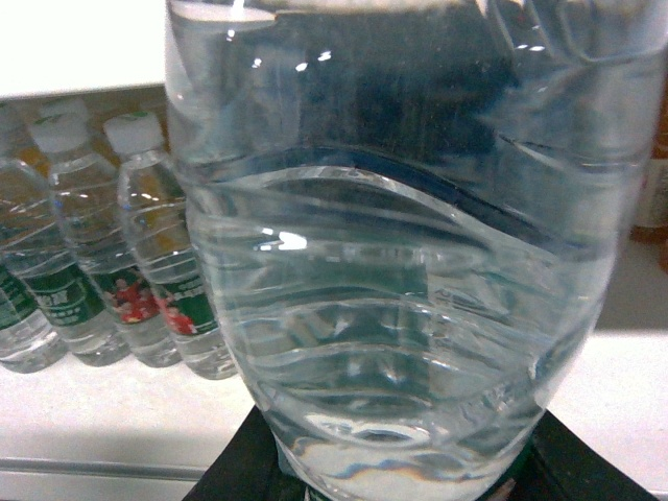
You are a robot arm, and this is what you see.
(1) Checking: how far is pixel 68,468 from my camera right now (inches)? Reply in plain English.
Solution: From where the picture was taken, pixel 68,468 is about 13.0 in away.
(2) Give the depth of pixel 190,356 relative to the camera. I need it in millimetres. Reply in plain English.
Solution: The estimated depth of pixel 190,356 from the camera is 342 mm.
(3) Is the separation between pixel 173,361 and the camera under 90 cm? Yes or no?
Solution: yes
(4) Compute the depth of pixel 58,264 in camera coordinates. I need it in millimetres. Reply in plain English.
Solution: The distance from the camera to pixel 58,264 is 329 mm.
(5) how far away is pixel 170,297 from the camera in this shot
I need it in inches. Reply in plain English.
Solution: Measured from the camera, pixel 170,297 is 12.1 in away.
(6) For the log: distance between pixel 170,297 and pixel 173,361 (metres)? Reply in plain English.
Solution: Measured in 3D, the distance from pixel 170,297 to pixel 173,361 is 0.106 m.
